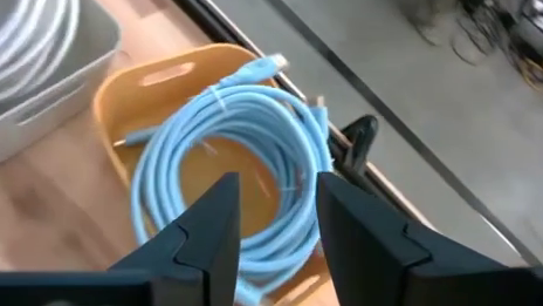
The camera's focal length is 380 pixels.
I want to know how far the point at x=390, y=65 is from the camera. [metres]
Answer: It's about 2.03 m away.
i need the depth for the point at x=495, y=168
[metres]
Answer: It's 2.08 m away.
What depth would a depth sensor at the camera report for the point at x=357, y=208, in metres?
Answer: The point at x=357, y=208 sits about 0.09 m away.
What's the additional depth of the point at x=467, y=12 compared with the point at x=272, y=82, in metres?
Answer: Just about 2.27 m.
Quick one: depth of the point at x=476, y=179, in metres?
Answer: Maybe 1.98 m.
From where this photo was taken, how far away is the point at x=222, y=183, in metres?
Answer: 0.10 m, roughly.
